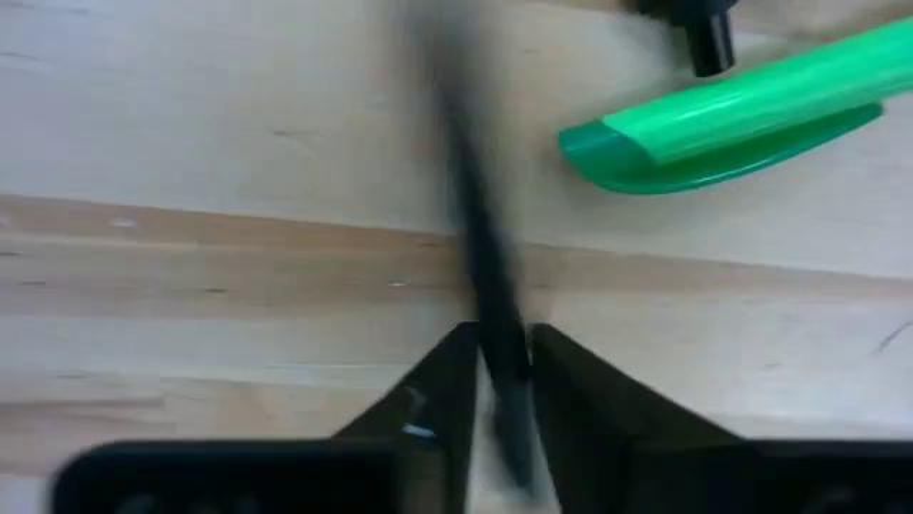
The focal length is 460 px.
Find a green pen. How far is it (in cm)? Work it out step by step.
Pixel: (711, 133)
Opposite edges: (735, 78), (764, 168)
Size in pixels = √((764 − 735)² + (168 − 78)²) = 95 px
Real size ≈ 1.6 cm
Depth = focal length × real size / size in pixels = 460 × 1.6 / 95 = 7.7 cm
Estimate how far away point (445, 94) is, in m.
0.074
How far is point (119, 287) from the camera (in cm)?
10.1
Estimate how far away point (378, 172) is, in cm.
8.5
